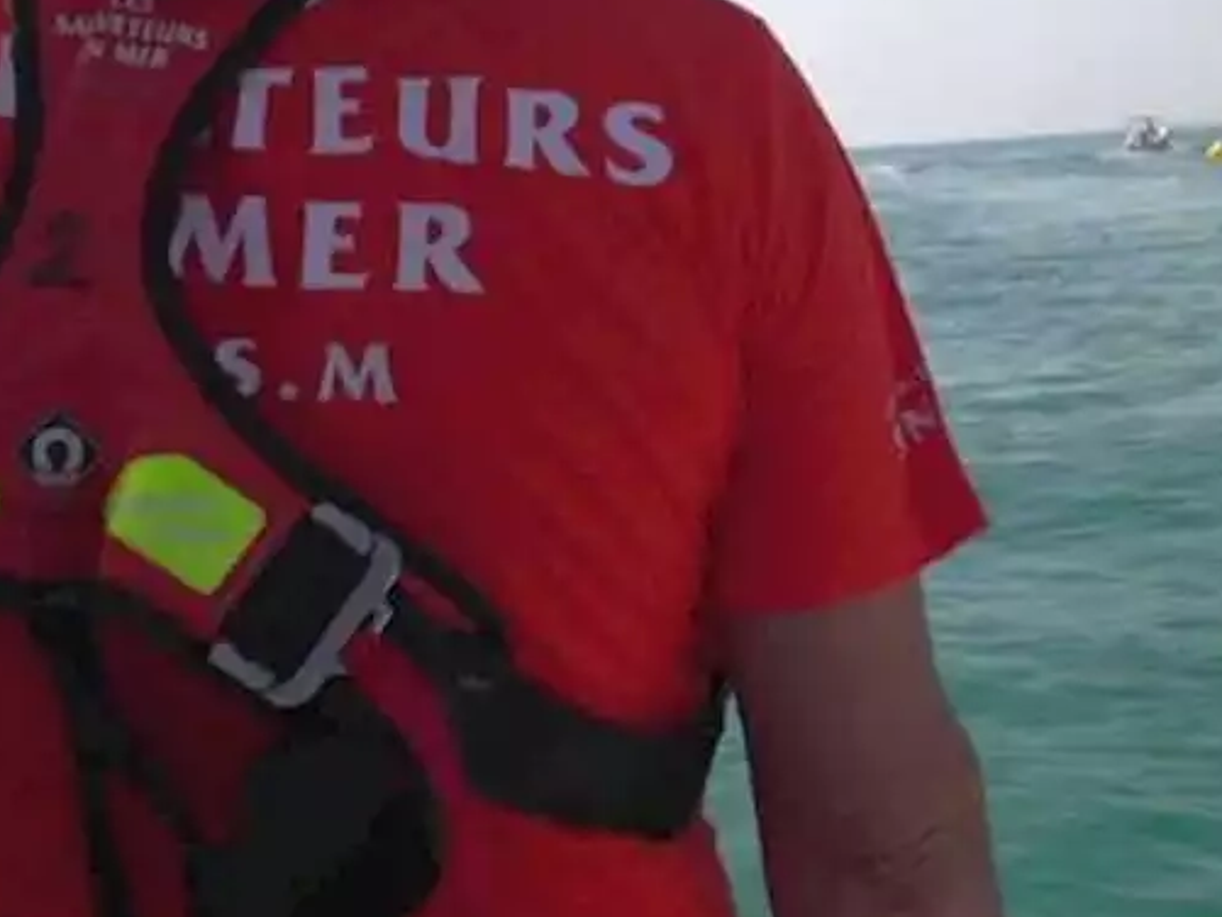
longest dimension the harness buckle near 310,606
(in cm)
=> Around 7.4 cm.
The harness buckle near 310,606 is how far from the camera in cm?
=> Around 93.8 cm.
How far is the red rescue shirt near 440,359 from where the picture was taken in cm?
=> Around 96.0 cm.
